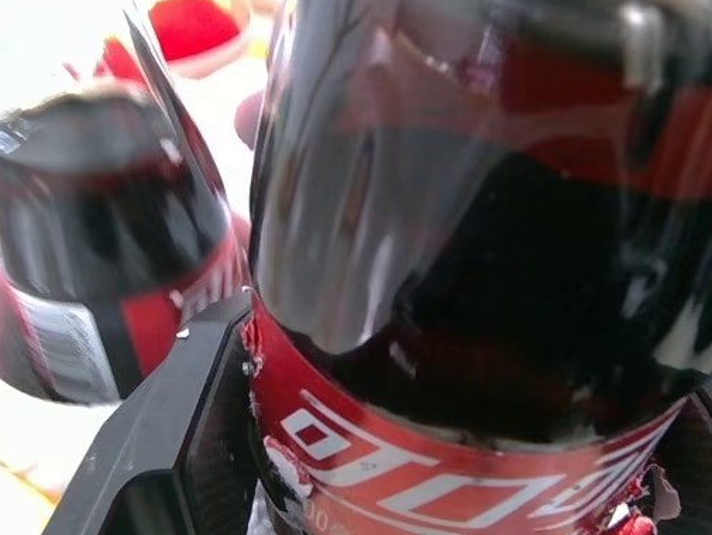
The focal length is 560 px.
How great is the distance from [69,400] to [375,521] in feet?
0.274

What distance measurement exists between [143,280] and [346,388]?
2.65 inches

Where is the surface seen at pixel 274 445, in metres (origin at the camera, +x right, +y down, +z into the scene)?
(-0.010, 0.021, 0.068)

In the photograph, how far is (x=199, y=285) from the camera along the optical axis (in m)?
0.118

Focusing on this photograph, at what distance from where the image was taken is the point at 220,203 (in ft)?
0.406

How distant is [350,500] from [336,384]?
1.5cm

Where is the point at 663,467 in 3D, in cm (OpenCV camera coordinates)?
(3.9, 2.6, 7.0)

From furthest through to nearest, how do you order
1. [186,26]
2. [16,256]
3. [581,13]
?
[186,26] > [16,256] > [581,13]

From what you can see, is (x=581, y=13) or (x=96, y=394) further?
(x=96, y=394)

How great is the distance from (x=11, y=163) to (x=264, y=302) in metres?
0.068

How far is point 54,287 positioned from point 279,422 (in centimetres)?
6.6

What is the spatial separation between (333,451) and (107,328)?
0.226 feet

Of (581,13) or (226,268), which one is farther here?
(226,268)

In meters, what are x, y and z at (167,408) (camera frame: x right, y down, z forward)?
(-0.022, 0.016, 0.066)

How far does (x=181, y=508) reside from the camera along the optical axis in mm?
62

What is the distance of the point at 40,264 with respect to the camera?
4.18 inches

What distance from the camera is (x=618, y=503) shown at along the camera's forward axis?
0.067 m

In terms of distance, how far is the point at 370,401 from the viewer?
0.056 metres

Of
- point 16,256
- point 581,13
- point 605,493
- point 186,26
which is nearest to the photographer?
point 581,13

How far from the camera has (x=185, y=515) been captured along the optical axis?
63 millimetres

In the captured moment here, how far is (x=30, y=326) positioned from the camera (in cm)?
11.4

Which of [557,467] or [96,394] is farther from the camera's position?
[96,394]

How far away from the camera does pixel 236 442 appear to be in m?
0.072
